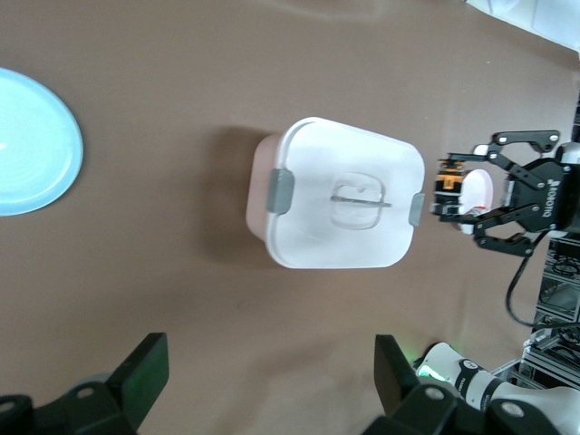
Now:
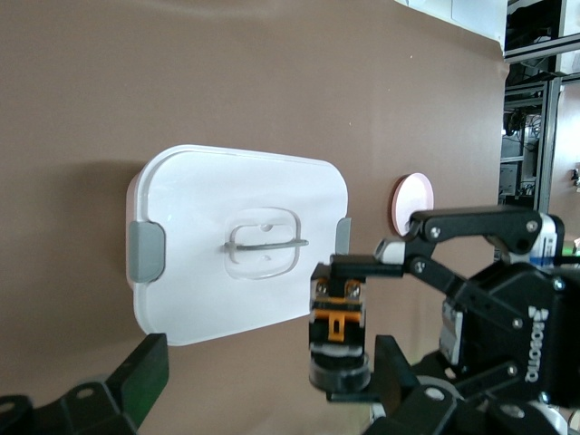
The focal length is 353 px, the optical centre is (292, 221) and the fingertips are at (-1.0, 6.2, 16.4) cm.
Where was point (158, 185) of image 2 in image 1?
[295, 143]
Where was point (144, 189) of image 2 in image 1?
[286, 145]
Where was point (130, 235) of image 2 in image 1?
[271, 178]
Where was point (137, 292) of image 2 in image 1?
[270, 220]
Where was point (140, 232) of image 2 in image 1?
[279, 176]
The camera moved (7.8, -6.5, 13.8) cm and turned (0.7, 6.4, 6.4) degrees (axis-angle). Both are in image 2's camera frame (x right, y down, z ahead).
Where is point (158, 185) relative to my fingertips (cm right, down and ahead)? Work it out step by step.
Match in image 1: (295, 143)
Lens distortion: small
Corrected for the turn = (295, 143) rotated by (-0.7, -6.4, -6.4) degrees = (247, 149)
Shift in x = 247 - 158 = 89 px
Pixels from centre = 247 - 292 = -45 px
Depth = (focal length * move right - pixels from centre * move ahead) / shift = (353 * 7.8 - (-45) * 13.8) / 89 = (2753.4 - (-621)) / 89 = 3374.4 / 89 = 37.9 cm
Right of the camera ≈ -14.6 cm
Down from the camera ≈ -3.9 cm
Offset = (right, down, depth) - fingertips = (-14.6, -3.9, 37.9) - (-1.0, 6.2, 16.4) = (-13.6, -10.1, 21.5) cm
Between the fingers? no
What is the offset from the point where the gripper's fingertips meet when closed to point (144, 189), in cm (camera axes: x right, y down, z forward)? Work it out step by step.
Match in image 1: (286, 145)
Lens distortion: small
Corrected for the turn = (286, 145) rotated by (-0.7, -6.4, -6.4) degrees = (238, 152)
Shift in x = 238 - 144 = 94 px
Pixels from centre = 238 - 292 = -54 px
Depth = (focal length * move right - pixels from centre * move ahead) / shift = (353 * 7.8 - (-54) * 13.8) / 94 = (2753.4 - (-745.2)) / 94 = 3498.6 / 94 = 37.2 cm
Right of the camera ≈ -15.8 cm
Down from the camera ≈ -3.3 cm
Offset = (right, down, depth) - fingertips = (-15.8, -3.3, 37.2) - (-1.0, 6.2, 16.4) = (-14.8, -9.5, 20.8) cm
Between the fingers? no
